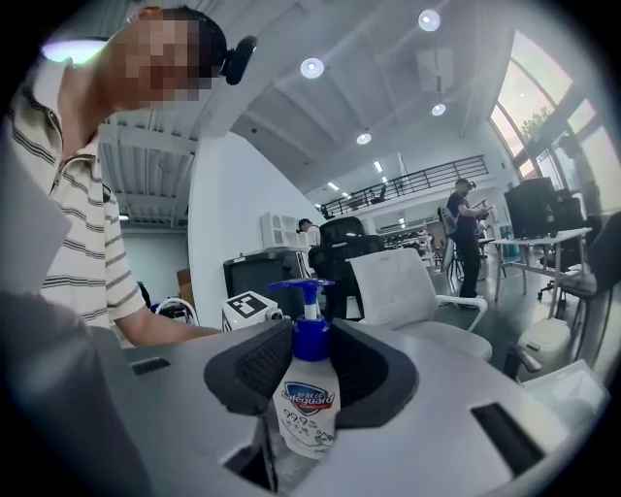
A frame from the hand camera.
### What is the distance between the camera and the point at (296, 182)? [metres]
6.33 m.

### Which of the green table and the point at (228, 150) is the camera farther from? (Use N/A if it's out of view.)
N/A

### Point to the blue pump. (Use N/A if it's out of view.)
(306, 325)

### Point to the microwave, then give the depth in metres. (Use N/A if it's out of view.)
N/A

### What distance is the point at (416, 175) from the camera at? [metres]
4.38 m.

